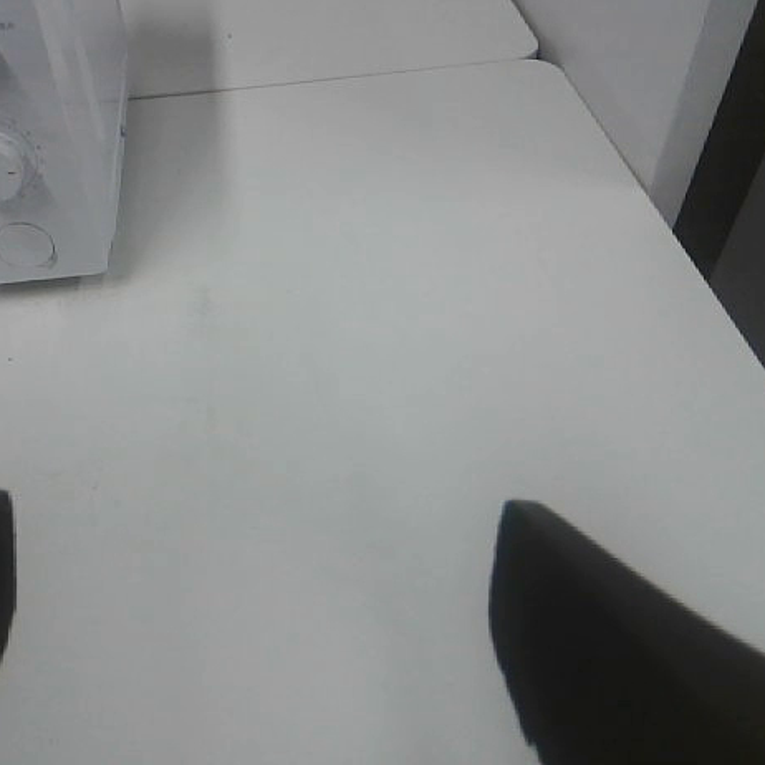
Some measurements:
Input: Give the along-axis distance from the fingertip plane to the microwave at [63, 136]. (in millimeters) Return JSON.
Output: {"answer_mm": 357}
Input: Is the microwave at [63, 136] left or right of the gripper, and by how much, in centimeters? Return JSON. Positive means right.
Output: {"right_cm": -9.9}
